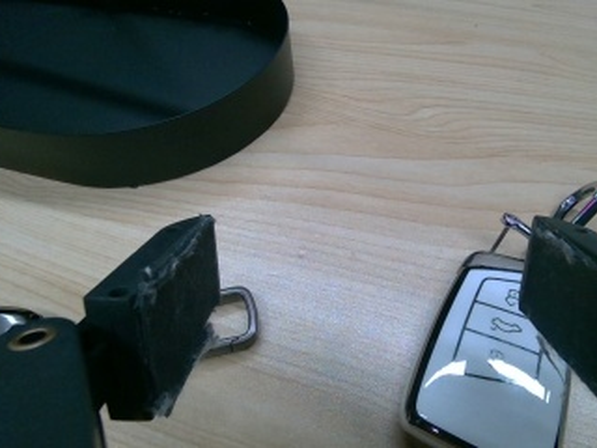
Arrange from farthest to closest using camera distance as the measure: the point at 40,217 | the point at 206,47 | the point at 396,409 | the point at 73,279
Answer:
the point at 206,47, the point at 40,217, the point at 73,279, the point at 396,409

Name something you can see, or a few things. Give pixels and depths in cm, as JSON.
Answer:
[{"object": "silver key fob", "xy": [487, 374], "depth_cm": 10.6}]

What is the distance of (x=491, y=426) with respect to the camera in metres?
0.098

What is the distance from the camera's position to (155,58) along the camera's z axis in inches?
9.64

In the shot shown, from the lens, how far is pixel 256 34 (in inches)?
9.93

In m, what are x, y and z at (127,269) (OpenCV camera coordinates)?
(-0.031, 0.008, 0.076)

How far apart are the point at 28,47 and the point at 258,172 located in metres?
0.188

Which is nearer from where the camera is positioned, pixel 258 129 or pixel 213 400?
pixel 213 400

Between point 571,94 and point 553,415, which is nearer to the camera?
point 553,415

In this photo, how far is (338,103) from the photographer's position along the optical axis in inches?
8.27

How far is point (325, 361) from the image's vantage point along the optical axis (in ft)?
0.426

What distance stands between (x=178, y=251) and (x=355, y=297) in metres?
0.076

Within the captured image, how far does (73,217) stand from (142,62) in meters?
0.113

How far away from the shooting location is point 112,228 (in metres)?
0.172

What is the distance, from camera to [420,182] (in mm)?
172

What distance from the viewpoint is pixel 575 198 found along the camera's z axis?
14.9 cm

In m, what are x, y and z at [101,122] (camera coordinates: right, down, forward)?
(-0.098, -0.051, 0.213)

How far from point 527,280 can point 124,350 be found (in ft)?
0.274
